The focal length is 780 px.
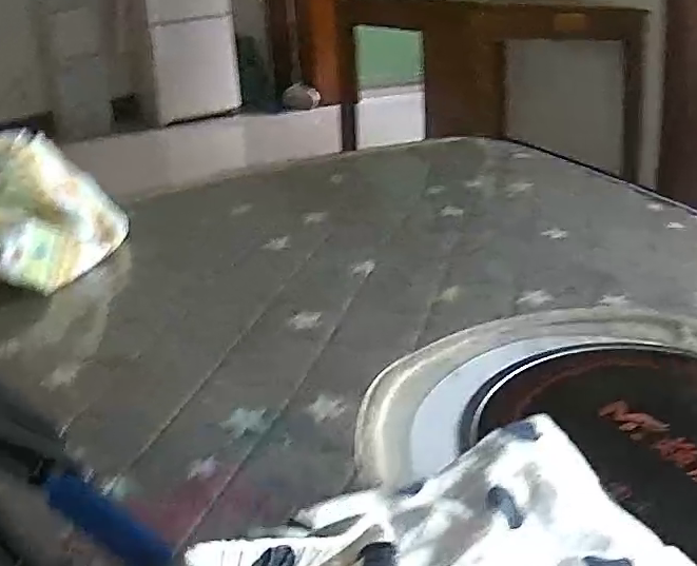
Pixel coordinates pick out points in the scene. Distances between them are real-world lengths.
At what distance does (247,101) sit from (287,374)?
15.232 ft

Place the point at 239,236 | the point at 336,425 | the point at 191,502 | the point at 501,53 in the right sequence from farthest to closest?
the point at 501,53
the point at 239,236
the point at 336,425
the point at 191,502

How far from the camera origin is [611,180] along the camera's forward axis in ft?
2.880

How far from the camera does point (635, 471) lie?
1.251 feet

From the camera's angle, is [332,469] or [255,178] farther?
[255,178]

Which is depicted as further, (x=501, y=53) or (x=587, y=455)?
(x=501, y=53)

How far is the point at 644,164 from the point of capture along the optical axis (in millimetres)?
2916

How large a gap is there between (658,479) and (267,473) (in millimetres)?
203

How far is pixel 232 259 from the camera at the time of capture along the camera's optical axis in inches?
25.81

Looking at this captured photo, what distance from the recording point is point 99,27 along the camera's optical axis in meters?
4.725

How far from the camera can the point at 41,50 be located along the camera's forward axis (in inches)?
184.19

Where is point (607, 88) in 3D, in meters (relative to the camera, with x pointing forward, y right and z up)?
(2.941, 1.028, 0.796)

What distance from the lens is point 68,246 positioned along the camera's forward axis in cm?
64.3

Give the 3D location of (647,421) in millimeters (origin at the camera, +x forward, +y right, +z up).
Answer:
(425, 173, -71)

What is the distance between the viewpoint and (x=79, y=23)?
15.305ft

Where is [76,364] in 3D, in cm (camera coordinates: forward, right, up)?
(49.7, -17.9, -5.1)

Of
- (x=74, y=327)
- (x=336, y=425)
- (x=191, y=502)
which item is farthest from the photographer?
(x=74, y=327)

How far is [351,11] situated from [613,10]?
0.969m

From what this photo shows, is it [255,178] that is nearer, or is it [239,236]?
[239,236]

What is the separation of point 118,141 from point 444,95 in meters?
2.115

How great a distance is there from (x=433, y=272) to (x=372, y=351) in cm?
14.1

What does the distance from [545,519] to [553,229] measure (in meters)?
0.461

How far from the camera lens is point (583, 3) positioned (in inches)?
105.00
